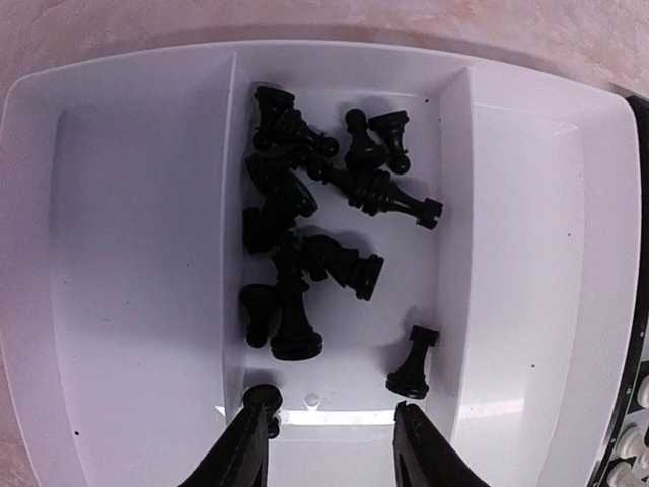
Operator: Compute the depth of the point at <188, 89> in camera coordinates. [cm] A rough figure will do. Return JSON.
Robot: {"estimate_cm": 13}
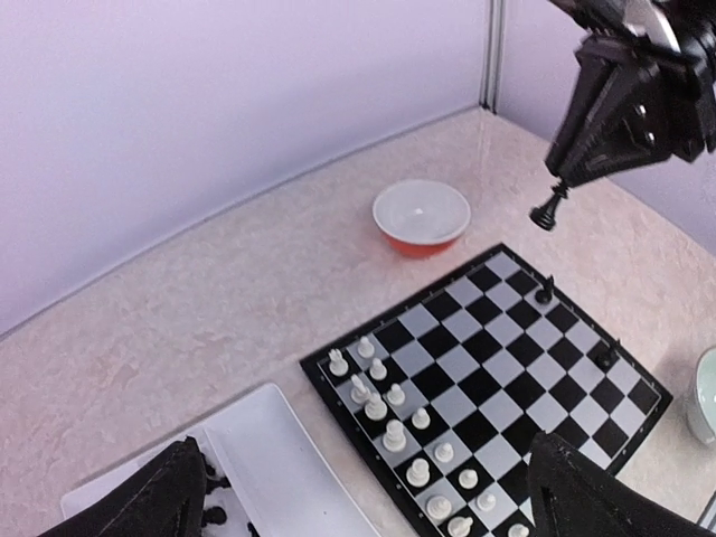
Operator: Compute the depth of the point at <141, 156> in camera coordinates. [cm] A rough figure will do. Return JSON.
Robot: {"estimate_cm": 48}
